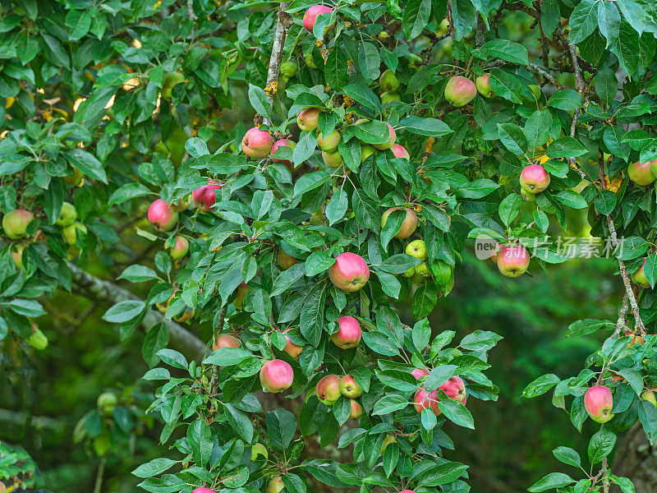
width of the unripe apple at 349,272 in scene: 0.07 m.
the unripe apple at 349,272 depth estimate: 1.58 m.
